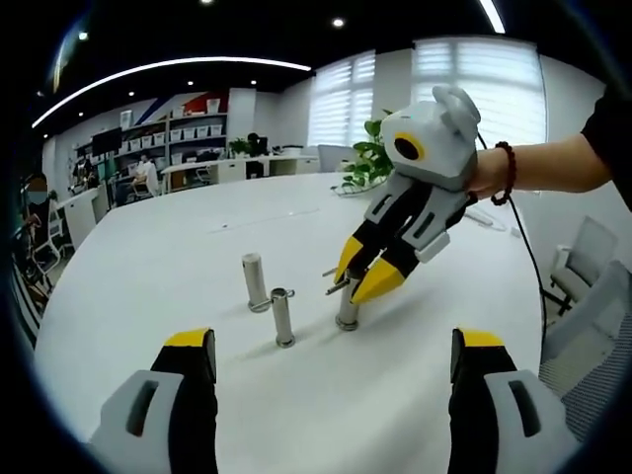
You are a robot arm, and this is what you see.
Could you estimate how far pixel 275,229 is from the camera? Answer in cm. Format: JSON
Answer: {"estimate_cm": 42.8}
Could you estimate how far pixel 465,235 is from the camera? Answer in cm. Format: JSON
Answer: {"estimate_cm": 48.0}
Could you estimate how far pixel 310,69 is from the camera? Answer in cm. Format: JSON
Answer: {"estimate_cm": 360.0}
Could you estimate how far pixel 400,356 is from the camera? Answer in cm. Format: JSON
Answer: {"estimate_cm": 17.0}
